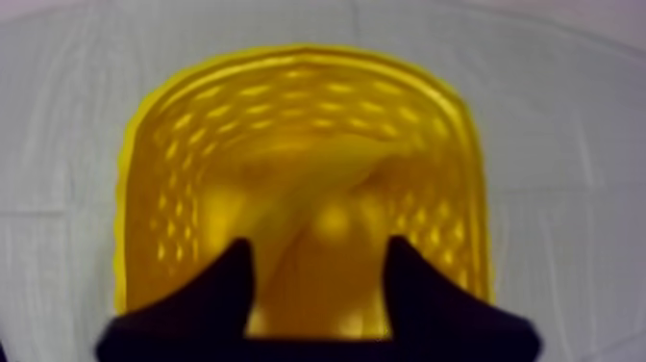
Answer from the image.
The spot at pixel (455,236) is eight centimetres above the table.
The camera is twenty-seven centimetres above the table.
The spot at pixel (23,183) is zero centimetres above the table.
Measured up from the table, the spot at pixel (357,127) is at three centimetres.
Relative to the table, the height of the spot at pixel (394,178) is three centimetres.
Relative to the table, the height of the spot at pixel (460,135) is nine centimetres.
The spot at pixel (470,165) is ten centimetres above the table.
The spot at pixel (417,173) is five centimetres above the table.
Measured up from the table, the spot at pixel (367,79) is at eight centimetres.
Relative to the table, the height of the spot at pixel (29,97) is zero centimetres.
